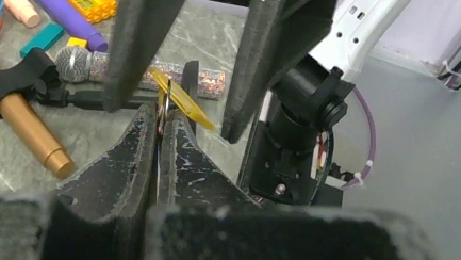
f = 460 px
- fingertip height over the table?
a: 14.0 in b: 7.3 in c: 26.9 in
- a
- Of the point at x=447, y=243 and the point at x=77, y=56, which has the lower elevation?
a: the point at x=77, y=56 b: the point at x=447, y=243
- b
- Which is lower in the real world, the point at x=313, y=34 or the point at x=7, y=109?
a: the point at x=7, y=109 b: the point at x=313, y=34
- a
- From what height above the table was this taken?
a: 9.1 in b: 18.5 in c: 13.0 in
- b
